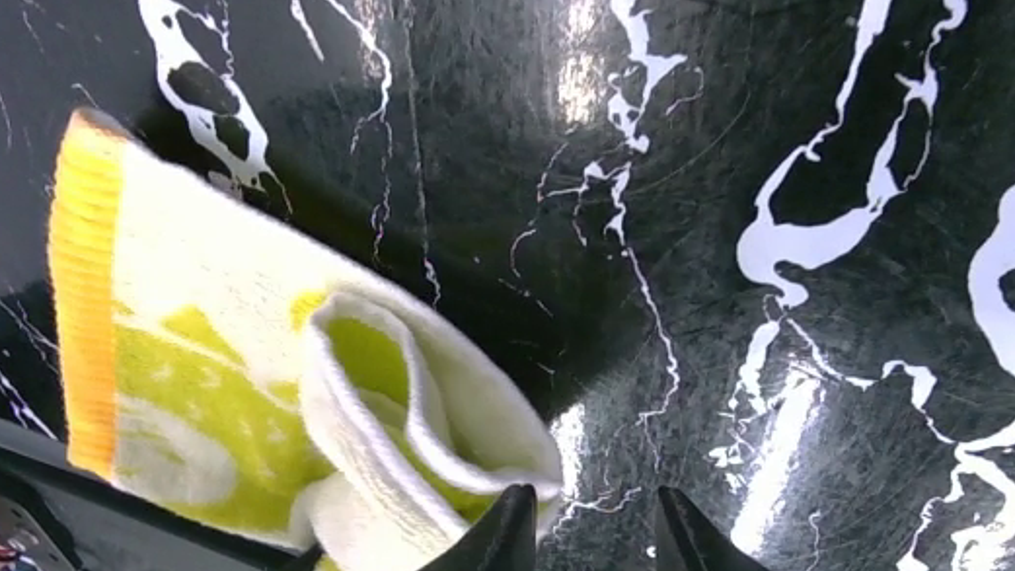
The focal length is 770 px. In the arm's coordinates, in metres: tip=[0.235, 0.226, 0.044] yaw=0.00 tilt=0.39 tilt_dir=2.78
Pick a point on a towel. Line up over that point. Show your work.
Towel: at (258, 384)
Going straight down, the gripper lands at: (652, 385)
Gap right in the image: about -0.107 m
Gap up in the image: about -0.020 m
Image right, in the arm's axes = (cos(yaw), sin(yaw)) = (cos(0.00), sin(0.00)) = (1.000, 0.000)
Image up, in the arm's axes = (-sin(yaw), cos(yaw)) = (0.000, 1.000)
Move = gap right * image right + gap up * image up = -0.107 * (1.000, 0.000) + (-0.020) * (0.000, 1.000) = (-0.107, -0.020) m
New position = tip + move = (0.235, 0.226) + (-0.107, -0.020) = (0.128, 0.206) m
Distance to move = sqrt((-0.107)^2 + (-0.020)^2) = 0.109 m
Already lined up (within 0.02 m)? 0.109 >= 0.02, so no
